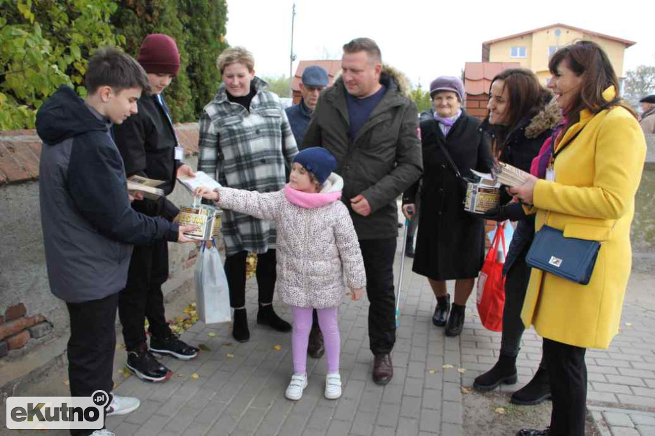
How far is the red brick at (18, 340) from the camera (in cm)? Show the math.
Edge pixels: (7, 346), (30, 335)
True size ~ 15.9 cm
Apparent size = sqrt((30 - 7)**2 + (346 - 335)**2) = 25 px
Focal length ~ 520 px
Distance = focal length * true size / apparent size = 520 * 15.9 / 25 = 330.7 cm
